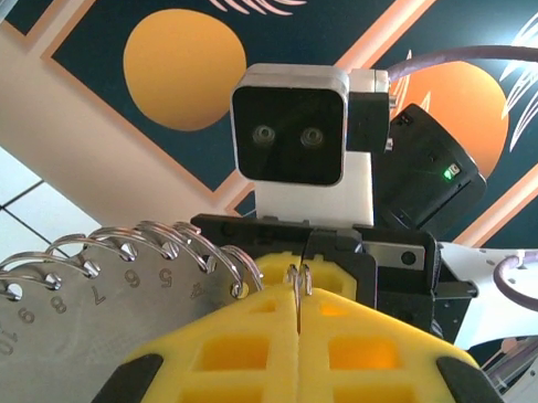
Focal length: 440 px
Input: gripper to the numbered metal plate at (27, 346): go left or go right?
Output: left
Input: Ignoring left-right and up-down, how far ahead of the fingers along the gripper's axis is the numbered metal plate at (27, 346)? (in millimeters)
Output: roughly 12 millimeters
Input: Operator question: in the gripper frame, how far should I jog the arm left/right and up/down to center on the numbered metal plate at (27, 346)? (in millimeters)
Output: left by 72 millimeters; down by 27 millimeters
